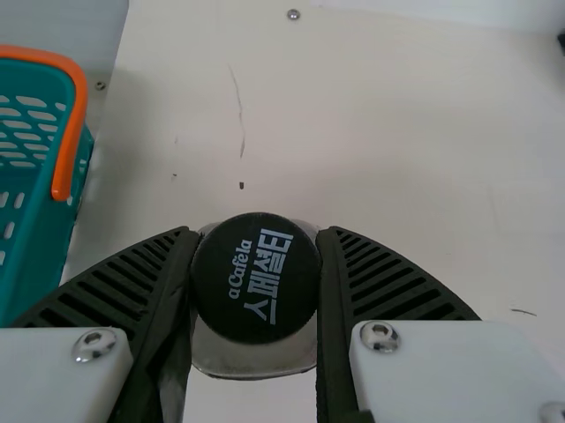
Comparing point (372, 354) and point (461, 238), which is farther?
point (461, 238)

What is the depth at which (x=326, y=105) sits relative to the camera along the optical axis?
1.104ft

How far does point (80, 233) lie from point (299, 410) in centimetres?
21.2

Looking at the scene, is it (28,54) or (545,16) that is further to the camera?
(545,16)

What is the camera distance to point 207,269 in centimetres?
10.0

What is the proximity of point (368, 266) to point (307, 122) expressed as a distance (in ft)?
0.81

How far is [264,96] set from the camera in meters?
0.33

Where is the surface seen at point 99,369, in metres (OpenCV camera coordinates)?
(-0.032, 0.029, 0.060)

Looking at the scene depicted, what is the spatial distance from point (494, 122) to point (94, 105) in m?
0.40

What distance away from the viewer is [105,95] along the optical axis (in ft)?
1.04

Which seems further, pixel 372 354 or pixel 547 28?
pixel 547 28

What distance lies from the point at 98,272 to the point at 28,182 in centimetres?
41.6

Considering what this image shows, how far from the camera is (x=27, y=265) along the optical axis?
199mm

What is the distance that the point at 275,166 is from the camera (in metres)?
0.31

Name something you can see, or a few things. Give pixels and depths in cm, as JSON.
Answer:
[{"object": "black cap", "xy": [254, 278], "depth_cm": 9.9}]

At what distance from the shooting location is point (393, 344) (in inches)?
2.58

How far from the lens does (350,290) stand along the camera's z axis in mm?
89

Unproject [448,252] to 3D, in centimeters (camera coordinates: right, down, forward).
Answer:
(14.4, 4.0, 29.7)
